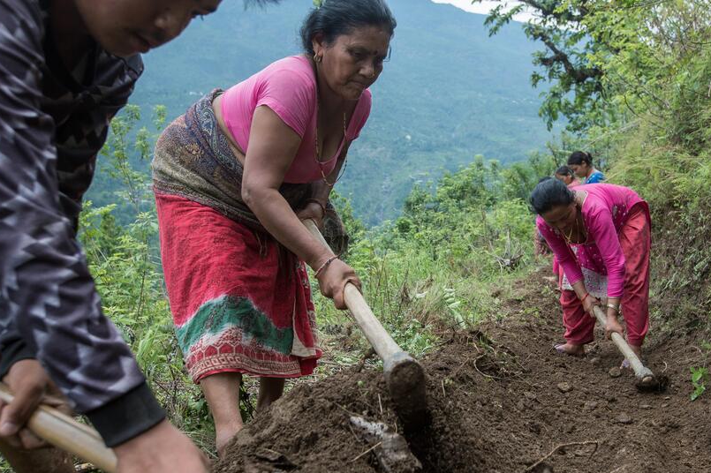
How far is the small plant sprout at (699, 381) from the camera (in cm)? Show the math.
Endpoints: (694, 367), (694, 400)
Real span ≈ 20.7 cm
Span in the image = 400 − 367 = 33 px
Focal length ≈ 580 px
Depth = focal length × real span ÷ span in the image = 580 × 20.7 ÷ 33 = 363.8 cm
